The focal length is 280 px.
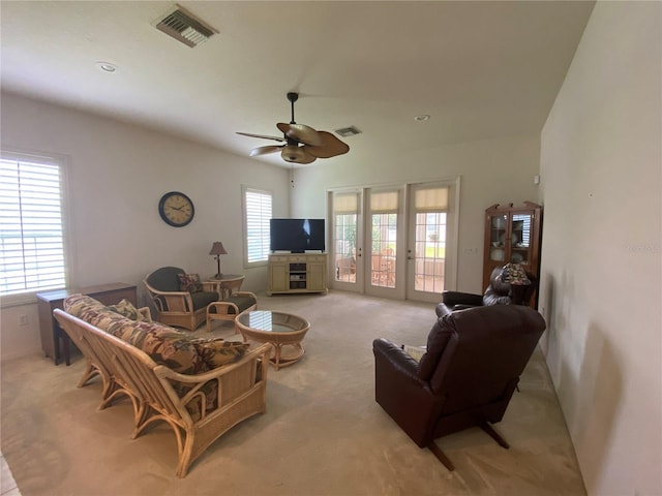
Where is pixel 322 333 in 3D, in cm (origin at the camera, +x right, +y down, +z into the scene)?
(-12, 116, 384)

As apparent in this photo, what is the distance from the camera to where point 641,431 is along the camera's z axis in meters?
1.12

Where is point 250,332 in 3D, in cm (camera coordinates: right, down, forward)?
(-82, 87, 291)

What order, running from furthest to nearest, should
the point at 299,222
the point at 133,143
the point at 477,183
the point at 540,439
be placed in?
1. the point at 299,222
2. the point at 477,183
3. the point at 133,143
4. the point at 540,439

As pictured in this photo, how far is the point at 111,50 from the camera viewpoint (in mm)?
2311

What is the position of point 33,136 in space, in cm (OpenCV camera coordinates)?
(-332, -124, 316)

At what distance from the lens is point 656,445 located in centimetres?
102

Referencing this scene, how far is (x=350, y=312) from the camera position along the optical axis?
15.6ft

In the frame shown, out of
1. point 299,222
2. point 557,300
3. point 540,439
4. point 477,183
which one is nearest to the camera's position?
point 540,439

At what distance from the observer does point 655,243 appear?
3.64ft

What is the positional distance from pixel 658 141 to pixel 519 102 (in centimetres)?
263

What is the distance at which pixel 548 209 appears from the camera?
130 inches

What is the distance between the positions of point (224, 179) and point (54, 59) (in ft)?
9.65

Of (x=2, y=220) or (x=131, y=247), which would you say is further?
(x=131, y=247)

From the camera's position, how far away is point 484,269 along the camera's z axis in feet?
14.8

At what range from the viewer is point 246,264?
5.83m

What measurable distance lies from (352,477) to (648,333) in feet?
5.28

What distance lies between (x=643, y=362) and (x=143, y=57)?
12.3ft

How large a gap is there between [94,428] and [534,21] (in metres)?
4.24

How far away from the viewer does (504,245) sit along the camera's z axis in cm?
432

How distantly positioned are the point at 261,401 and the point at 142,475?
31.1 inches

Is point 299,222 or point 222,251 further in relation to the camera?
point 299,222

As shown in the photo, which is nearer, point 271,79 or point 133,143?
point 271,79
